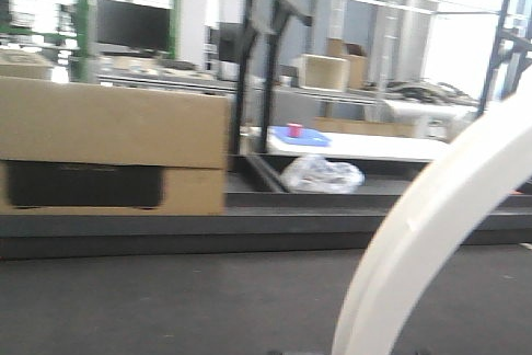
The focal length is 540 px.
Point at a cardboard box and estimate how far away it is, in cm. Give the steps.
Position in the image: (89, 149)
Edges: (113, 214), (115, 88)
Apparent size = sqrt((115 - 113)^2 + (214 - 88)^2) = 126 px
Physical size: about 19.6 cm
Distance = focal length * physical size / apparent size = 540 * 19.6 / 126 = 84.0 cm
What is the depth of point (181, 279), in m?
0.90
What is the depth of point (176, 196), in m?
0.90
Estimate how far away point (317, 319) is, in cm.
83.1
